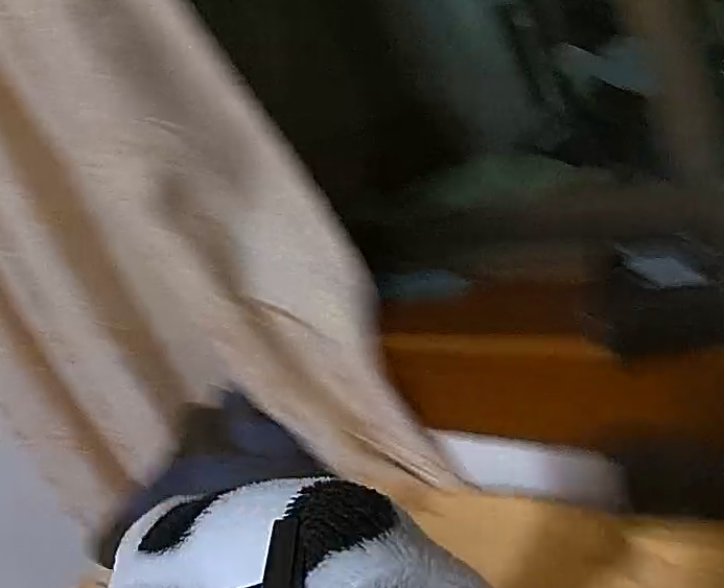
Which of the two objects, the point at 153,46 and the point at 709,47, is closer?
the point at 709,47

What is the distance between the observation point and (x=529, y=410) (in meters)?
0.53

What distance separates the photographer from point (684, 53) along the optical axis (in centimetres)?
41.9

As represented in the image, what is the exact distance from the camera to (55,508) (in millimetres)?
1180

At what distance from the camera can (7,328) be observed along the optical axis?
3.123ft

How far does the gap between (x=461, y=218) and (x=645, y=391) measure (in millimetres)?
273

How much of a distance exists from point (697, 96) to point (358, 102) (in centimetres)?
41.3

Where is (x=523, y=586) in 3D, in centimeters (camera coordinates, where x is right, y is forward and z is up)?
(13.3, 46.2, -23.1)

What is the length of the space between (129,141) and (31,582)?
1.07 metres

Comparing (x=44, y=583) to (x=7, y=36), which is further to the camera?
(x=44, y=583)

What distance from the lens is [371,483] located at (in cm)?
66.0

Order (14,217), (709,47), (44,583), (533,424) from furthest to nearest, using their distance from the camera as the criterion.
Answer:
(44,583)
(14,217)
(533,424)
(709,47)

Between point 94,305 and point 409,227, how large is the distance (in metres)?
0.41

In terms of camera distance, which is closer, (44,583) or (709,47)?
(709,47)

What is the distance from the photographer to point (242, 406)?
0.71 metres

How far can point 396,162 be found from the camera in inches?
29.71

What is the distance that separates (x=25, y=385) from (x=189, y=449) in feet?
1.58

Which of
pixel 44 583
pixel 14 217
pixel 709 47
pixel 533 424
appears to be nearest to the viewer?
pixel 709 47

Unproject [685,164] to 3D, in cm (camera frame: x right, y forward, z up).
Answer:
(25.8, 45.7, 10.8)

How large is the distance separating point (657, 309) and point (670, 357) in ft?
0.16

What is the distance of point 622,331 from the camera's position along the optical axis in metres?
0.41

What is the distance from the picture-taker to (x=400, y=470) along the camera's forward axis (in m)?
0.66

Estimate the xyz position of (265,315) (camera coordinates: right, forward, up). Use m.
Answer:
(-0.092, 0.610, -0.021)
